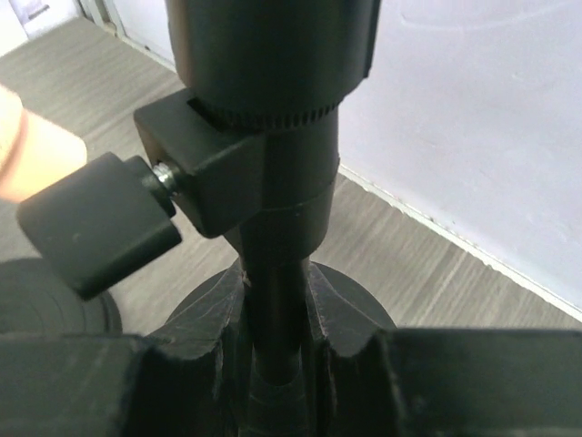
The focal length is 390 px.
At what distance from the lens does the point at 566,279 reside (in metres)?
0.245

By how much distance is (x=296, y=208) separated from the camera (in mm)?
78

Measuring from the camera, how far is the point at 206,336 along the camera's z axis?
0.078 m

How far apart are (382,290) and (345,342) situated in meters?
0.164

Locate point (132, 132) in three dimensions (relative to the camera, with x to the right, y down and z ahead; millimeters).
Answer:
(-122, -66, 299)

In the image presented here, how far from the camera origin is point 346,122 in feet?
0.927

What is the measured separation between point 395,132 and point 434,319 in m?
0.118

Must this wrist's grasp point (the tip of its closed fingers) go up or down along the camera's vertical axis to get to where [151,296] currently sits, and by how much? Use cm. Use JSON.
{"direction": "down", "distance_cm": 2.6}

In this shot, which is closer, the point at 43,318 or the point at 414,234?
the point at 43,318

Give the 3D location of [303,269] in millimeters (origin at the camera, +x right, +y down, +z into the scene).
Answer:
(3, 13, 97)

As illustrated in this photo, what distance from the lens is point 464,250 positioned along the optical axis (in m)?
0.246

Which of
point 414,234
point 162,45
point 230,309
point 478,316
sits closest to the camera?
point 230,309

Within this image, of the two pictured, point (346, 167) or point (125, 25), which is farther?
point (125, 25)

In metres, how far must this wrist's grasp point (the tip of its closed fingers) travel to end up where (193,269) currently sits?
0.105

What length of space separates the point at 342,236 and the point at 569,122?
0.431 ft

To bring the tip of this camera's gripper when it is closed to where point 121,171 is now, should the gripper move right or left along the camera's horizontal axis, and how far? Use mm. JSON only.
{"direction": "left", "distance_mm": 22}

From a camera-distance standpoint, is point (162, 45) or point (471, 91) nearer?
point (471, 91)

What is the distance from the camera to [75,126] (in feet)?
0.994

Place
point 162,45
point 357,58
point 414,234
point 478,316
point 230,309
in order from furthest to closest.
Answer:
point 162,45 → point 414,234 → point 478,316 → point 230,309 → point 357,58

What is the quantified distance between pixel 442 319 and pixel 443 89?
0.127 metres

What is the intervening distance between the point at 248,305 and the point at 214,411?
36mm

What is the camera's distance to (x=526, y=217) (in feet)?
0.759

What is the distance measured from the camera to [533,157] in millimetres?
206

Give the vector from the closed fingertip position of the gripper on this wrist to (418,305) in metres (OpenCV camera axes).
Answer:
(0.079, 0.030, 0.078)

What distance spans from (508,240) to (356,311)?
20.0 centimetres

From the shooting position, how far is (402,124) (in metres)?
0.248

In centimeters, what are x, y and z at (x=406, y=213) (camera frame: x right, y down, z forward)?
(7.6, -0.3, 26.2)
